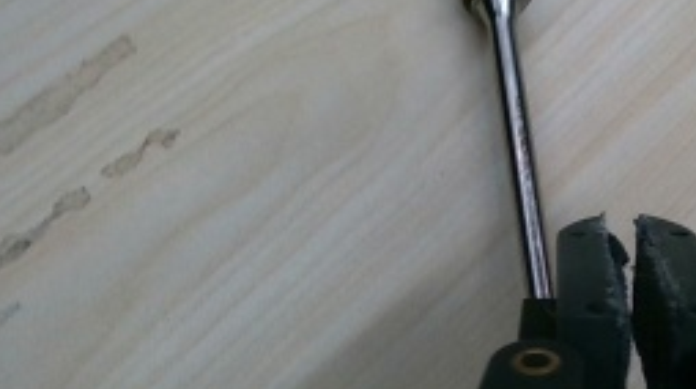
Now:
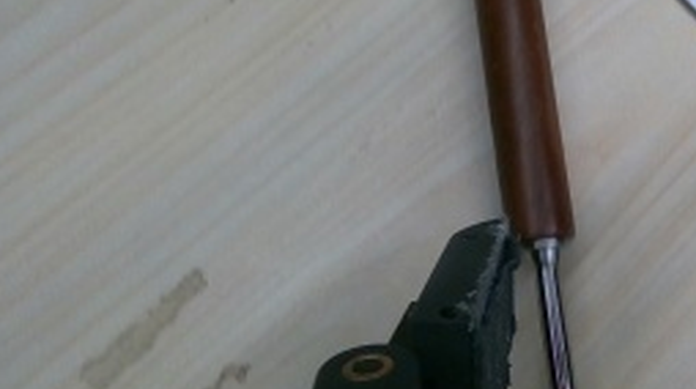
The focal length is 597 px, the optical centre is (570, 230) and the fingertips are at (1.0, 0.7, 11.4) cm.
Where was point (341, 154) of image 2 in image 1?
out of view
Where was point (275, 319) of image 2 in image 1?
[210, 85]
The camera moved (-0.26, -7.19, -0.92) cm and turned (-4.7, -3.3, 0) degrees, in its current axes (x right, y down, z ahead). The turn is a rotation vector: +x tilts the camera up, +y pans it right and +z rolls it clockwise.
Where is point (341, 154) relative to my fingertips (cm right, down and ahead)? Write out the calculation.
Same point in image 1: out of view, so can't triangulate
Estimated depth ≈ 16.4 cm
Right of the camera = (x - centre x) · depth / focal length = (341 - 570) · 16.4 / 597 = -6.3 cm
Down from the camera = (y - centre y) · depth / focal length = (154 - 230) · 16.4 / 597 = -2.1 cm
Offset = (right, down, depth) - fingertips = (-6.3, -2.1, 16.4) - (1.0, 0.7, 11.4) = (-7.3, -2.8, 5.0) cm
Between the fingers? no
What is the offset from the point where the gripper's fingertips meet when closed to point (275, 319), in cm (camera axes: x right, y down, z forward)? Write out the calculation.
Same point in image 1: (210, 85)
Lens distortion: small
With the camera's turn undone = (210, 85) rotated by (4.7, 3.3, 0) degrees = (248, 38)
Disparity in y = 38 - 319 = -281 px
Pixels from centre = 38 - 230 = -192 px
Depth = (focal length · move down - pixels from centre · move ahead) / disparity = (597 · (-7.19) - (-192) · (-0.92)) / (-281) = (-4292.43 - 176.64) / (-281) = -4469.07 / (-281) = 15.9 cm
Right of the camera = (x - centre x) · depth / focal length = (275 - 570) · 15.9 / 597 = -7.9 cm
Down from the camera = (y - centre y) · depth / focal length = (319 - 230) · 15.9 / 597 = 2.4 cm
Offset = (right, down, depth) - fingertips = (-7.9, 2.4, 15.9) - (1.0, 0.7, 11.4) = (-8.9, 1.7, 4.5) cm
Between the fingers? no
